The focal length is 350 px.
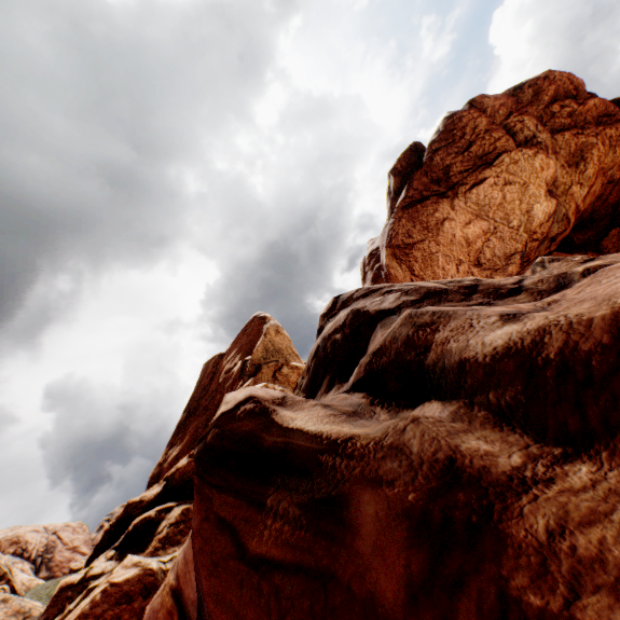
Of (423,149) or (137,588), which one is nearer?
(137,588)

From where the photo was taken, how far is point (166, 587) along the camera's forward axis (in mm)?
8826

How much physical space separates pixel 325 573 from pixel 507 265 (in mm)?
27817

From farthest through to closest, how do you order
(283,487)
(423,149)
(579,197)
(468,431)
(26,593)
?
(26,593)
(423,149)
(579,197)
(283,487)
(468,431)

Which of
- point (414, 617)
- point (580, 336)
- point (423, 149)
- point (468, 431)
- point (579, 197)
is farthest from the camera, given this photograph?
point (423, 149)

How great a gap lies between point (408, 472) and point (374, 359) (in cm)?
302

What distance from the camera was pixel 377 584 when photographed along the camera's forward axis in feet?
11.3

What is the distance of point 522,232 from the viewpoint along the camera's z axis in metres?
25.5

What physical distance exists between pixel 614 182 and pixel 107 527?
39.5 metres

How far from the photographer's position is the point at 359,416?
5715mm

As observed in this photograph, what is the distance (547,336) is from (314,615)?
12.7ft

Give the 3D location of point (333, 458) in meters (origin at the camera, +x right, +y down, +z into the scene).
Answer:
(0.29, 1.89, 4.46)

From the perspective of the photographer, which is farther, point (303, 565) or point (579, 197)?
point (579, 197)

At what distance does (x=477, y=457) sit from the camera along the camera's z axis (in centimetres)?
362

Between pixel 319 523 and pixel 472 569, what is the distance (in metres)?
1.68

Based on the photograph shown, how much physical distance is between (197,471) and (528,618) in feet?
15.1

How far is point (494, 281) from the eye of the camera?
9098 millimetres

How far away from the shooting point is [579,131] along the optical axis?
25.0 meters

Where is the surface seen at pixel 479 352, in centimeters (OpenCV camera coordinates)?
(224, 55, 465)

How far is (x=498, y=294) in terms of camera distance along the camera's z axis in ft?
26.7

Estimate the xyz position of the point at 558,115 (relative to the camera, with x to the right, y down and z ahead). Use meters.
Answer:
(18.23, -14.33, 25.33)

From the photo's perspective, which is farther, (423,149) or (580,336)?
(423,149)

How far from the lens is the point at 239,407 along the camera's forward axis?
245 inches
